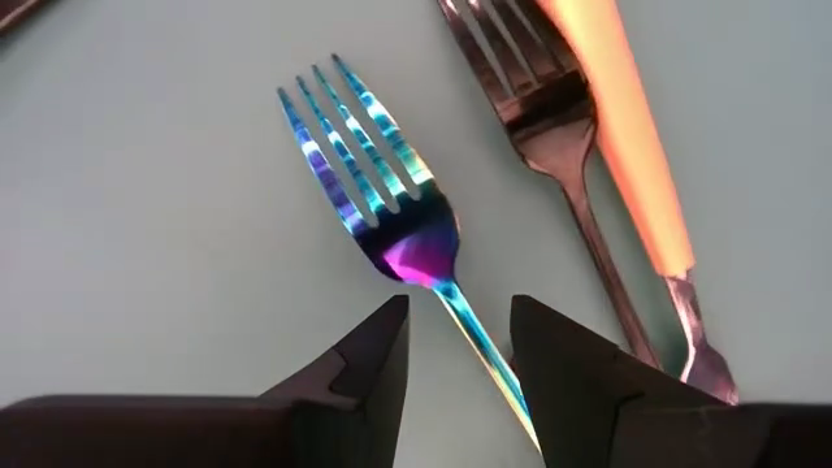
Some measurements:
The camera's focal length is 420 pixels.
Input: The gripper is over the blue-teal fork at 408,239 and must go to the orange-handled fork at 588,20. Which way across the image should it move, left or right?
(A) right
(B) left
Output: (A)
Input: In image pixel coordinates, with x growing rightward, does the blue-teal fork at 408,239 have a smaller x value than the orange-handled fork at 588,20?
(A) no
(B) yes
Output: (B)
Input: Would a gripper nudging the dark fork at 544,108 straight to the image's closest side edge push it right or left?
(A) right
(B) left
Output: (A)
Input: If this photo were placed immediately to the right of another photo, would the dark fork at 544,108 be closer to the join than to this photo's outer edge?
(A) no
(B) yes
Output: (A)
